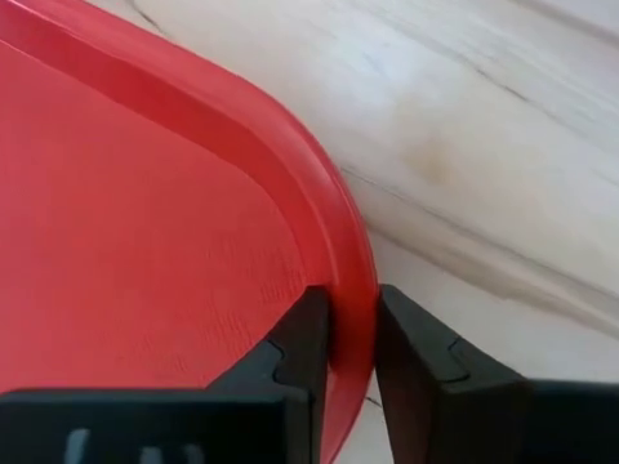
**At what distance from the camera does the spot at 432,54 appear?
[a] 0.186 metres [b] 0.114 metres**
b

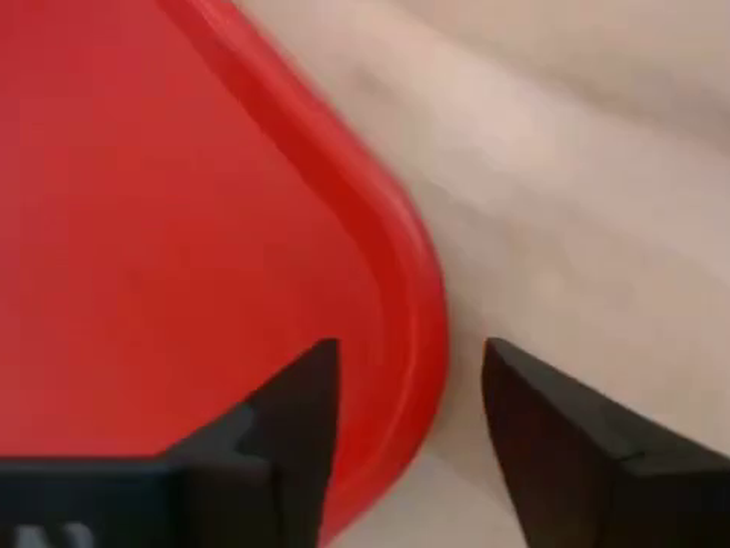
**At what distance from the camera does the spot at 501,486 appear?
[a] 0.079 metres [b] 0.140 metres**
b

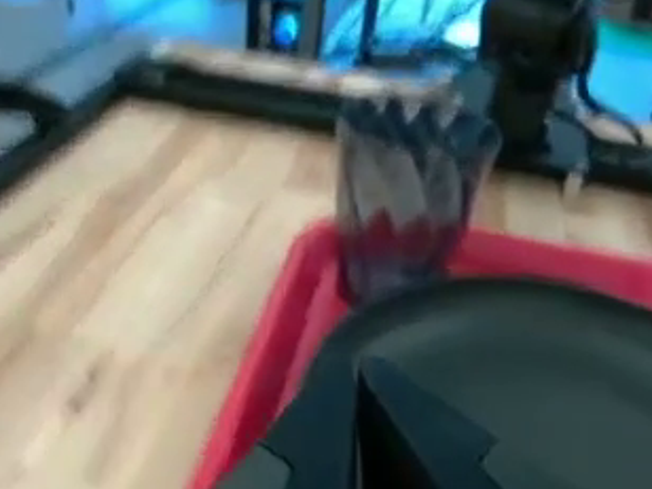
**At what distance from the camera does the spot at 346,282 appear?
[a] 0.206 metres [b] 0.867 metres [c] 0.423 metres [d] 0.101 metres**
c

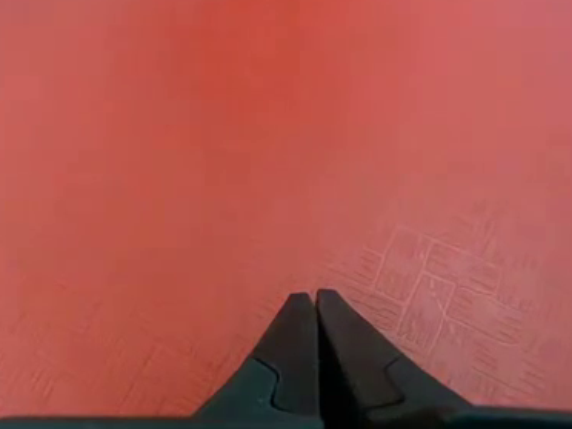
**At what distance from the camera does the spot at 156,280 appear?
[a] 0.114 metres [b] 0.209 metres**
a

